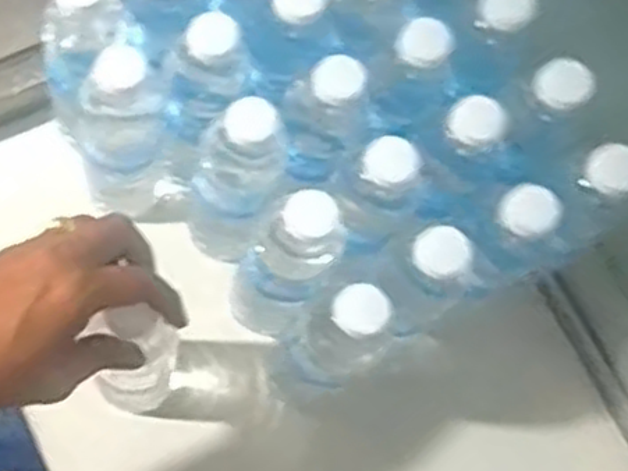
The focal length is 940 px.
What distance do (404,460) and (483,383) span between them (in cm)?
8.8

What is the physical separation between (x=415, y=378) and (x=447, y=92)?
236 millimetres

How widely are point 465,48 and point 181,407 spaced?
0.334 metres

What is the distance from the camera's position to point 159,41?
671 millimetres

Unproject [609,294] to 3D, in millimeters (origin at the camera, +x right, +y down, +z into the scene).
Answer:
(214, 46, 749)

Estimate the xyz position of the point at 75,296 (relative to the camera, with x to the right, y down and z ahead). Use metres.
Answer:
(-0.124, 0.032, 0.480)

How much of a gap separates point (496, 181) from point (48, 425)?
1.211ft

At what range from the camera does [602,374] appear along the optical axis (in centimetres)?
77.5

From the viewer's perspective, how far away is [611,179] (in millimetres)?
313

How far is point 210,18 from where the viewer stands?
0.609 m

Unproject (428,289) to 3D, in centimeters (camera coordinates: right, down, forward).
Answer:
(7.2, 3.6, 63.6)

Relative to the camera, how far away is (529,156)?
2.197ft

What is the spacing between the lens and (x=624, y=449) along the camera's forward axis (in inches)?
31.00

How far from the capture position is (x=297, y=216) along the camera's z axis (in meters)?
0.582

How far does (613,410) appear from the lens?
2.562ft

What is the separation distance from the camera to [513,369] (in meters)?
0.780

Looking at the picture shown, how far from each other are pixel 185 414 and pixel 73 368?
0.772 feet
